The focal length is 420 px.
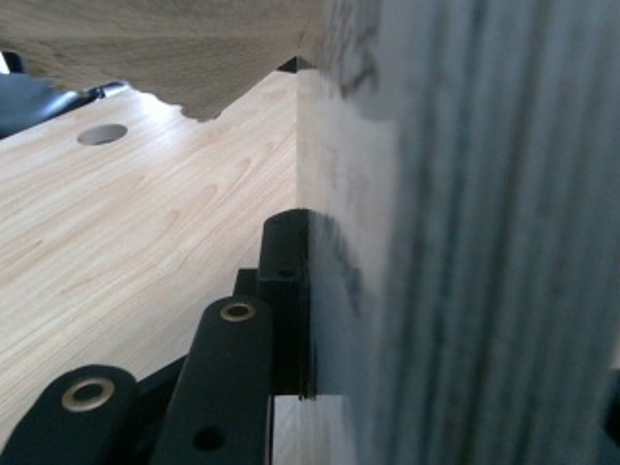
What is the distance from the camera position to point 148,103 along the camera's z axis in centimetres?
48.4

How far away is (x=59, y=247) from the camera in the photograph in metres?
0.277

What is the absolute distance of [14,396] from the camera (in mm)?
190

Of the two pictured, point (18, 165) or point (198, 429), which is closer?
point (198, 429)

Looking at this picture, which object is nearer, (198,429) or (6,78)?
(198,429)

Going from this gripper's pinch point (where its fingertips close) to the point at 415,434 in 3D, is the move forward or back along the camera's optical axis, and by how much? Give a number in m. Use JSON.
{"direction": "back", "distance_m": 0.063}

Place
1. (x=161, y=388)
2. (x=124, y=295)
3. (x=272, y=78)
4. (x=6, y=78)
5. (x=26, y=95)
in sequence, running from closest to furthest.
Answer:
(x=161, y=388) < (x=124, y=295) < (x=272, y=78) < (x=26, y=95) < (x=6, y=78)

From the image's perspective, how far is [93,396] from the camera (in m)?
0.065

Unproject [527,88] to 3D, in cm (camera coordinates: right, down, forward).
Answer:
(2.1, -1.4, 4.1)

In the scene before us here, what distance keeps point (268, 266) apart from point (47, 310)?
0.197m

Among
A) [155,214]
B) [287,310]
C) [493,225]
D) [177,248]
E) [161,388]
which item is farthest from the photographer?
[155,214]

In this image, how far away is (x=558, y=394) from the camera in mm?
50

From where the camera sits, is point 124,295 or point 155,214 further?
point 155,214

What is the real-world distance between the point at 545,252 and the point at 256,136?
383mm

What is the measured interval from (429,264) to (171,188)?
0.317 m

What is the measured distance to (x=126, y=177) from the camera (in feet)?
1.148

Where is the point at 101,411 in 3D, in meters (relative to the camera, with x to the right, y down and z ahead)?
(-0.031, 0.026, 0.060)

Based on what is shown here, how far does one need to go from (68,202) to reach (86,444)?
31.5cm

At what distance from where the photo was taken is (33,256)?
0.882 feet

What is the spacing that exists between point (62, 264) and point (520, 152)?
11.31 inches

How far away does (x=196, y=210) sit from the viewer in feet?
1.021

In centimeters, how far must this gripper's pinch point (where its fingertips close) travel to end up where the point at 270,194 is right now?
22.0

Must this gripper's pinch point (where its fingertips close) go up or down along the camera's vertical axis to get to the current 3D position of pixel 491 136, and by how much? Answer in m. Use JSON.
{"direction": "up", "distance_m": 0.016}

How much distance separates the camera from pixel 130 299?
23.9 cm

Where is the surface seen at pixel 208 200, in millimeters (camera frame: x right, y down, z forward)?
(-79, -25, 321)

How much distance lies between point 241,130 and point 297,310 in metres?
0.354

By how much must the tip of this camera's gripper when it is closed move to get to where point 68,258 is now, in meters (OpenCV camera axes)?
(-0.164, 0.011, 0.155)
